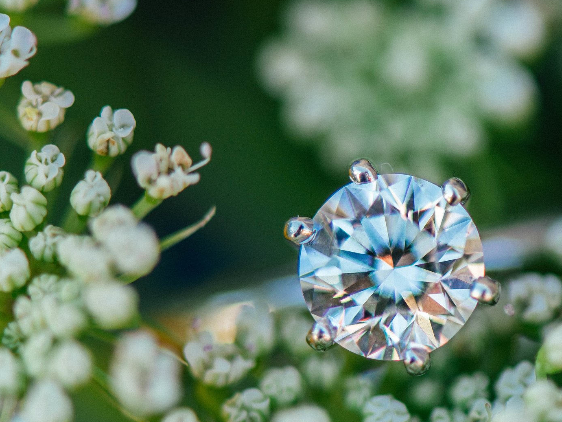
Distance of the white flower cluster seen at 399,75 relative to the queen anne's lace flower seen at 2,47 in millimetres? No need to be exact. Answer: 23 mm
